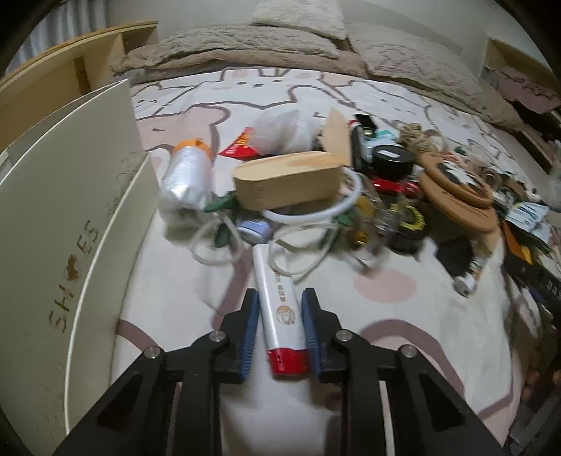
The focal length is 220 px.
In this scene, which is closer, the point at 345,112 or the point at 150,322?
the point at 150,322

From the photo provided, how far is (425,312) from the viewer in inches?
4.67

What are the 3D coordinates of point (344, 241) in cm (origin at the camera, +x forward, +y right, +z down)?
(15.5, 4.9, 0.0)

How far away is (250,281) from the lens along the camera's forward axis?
135mm

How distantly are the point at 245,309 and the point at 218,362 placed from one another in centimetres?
3.4

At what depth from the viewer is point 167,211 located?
141 millimetres

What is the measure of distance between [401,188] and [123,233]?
0.220m

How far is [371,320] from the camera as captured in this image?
0.119 m

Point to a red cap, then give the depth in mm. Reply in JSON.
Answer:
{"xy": [289, 362], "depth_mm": 95}

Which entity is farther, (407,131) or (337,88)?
(337,88)

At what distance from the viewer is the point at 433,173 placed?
156 millimetres

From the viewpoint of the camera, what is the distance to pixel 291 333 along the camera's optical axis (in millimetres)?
104

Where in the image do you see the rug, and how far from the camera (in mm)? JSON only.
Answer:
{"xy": [438, 333], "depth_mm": 108}

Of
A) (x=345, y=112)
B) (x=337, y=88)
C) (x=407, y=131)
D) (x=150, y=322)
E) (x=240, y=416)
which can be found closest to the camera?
(x=240, y=416)

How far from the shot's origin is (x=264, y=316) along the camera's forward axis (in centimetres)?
11.1

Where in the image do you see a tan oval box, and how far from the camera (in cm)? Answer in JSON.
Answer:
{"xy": [288, 180], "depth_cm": 14.0}

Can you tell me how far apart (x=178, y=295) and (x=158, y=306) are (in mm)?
16

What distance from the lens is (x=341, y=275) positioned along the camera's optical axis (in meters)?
0.138

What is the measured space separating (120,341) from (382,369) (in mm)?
150

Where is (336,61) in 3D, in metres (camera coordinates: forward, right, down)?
(0.510, 0.192, -0.593)
